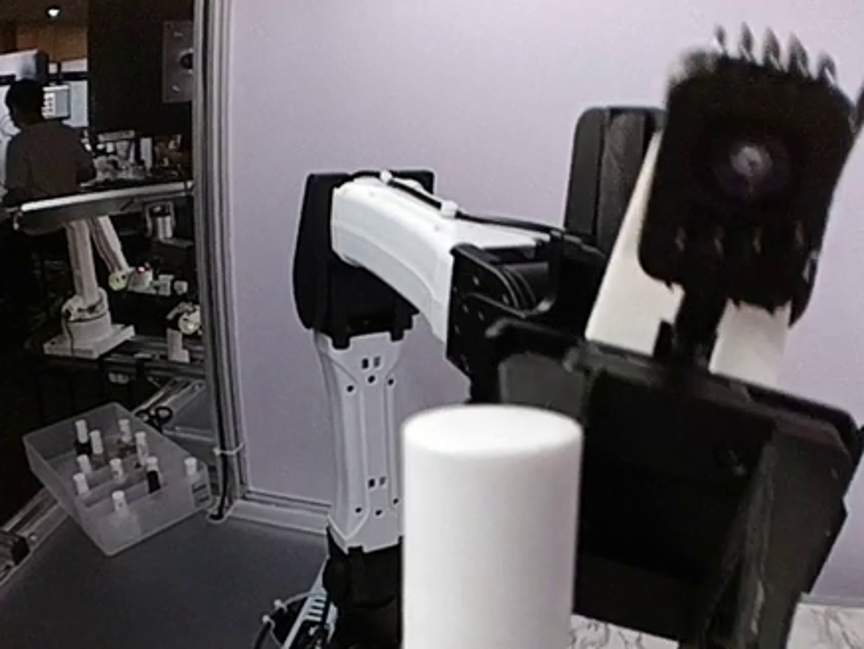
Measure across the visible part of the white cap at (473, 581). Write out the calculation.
Actual size ≈ 1.5 cm
Opposite edges: (404, 581), (572, 581)
Size in the image = 572 − 404 = 168 px
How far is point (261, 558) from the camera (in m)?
0.777
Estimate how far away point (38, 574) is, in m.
0.692
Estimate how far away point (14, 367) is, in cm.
297.6
